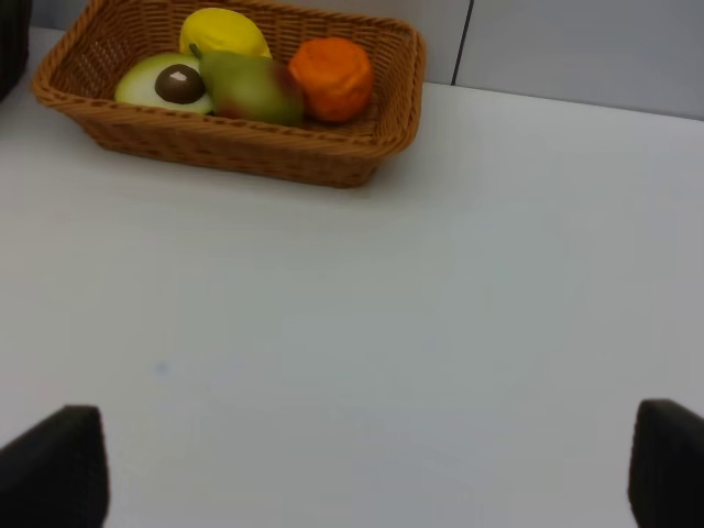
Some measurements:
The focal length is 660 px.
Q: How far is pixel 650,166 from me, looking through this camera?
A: 24.0 in
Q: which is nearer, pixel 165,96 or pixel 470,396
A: pixel 470,396
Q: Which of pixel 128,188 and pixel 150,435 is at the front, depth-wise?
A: pixel 150,435
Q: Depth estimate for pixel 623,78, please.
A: 25.3 in
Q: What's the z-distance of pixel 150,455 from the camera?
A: 15.1 in
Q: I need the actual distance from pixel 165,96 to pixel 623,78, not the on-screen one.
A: 16.8 in
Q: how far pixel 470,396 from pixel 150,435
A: 7.8 in
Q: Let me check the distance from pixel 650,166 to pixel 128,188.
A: 18.1 in
